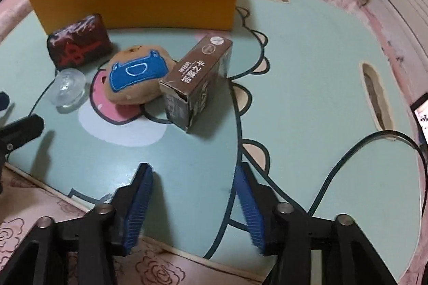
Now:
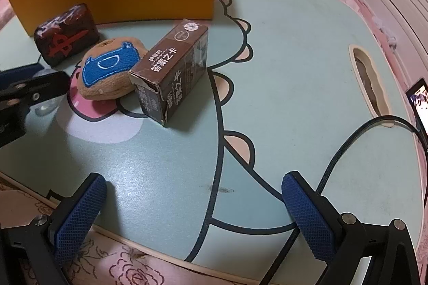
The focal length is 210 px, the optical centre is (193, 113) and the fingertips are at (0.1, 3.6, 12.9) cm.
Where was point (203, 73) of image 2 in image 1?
[223, 83]
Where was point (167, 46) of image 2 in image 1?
[195, 59]
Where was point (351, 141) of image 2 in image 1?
[354, 152]
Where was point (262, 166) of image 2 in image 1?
[276, 173]
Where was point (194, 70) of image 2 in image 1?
[217, 81]
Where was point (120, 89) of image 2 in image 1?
[146, 95]
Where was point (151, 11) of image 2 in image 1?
[171, 18]
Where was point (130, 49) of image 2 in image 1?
[157, 58]
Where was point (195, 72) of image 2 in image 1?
[217, 83]
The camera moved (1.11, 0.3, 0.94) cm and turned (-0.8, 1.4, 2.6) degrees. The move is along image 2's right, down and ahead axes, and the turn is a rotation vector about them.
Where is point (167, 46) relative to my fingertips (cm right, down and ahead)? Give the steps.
In image 1: (195, 59)
Lens distortion: small
Without the rotation = (195, 59) rotated by (0.8, -1.4, -2.6) degrees = (187, 56)
Parallax in x = 187 - 167 = 20 px
Pixels from centre = 187 - 193 = -6 px
Depth = (focal length * move right - pixels from centre * move ahead) / parallax = (210 * 1.11 - (-6) * 0.94) / 20 = (233.1 - (-5.64)) / 20 = 238.74 / 20 = 11.9 cm
Right of the camera ~ -1.6 cm
Down from the camera ~ -4.0 cm
From the fingertips = (right, down, depth) - fingertips = (-1.6, -4.0, 11.9) - (0.1, 3.6, 12.9) = (-1.7, -7.6, -1.0) cm
Between the fingers? no
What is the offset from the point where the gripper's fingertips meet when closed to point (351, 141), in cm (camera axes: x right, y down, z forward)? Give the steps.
In image 1: (354, 152)
Lens distortion: too large to triangulate
Estimated depth ~ 12.2 cm
Right of the camera ~ 11.6 cm
Down from the camera ~ 2.1 cm
From the fingertips = (right, down, depth) - fingertips = (11.6, 2.1, 12.2) - (0.1, 3.6, 12.9) = (11.5, -1.5, -0.7) cm
Between the fingers? no
